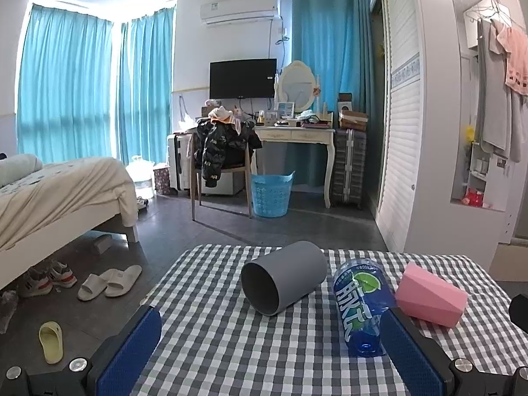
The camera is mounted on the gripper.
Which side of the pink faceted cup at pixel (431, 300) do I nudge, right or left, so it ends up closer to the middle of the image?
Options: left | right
right
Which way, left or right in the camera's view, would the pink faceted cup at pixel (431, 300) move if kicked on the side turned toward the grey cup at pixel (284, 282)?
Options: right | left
right
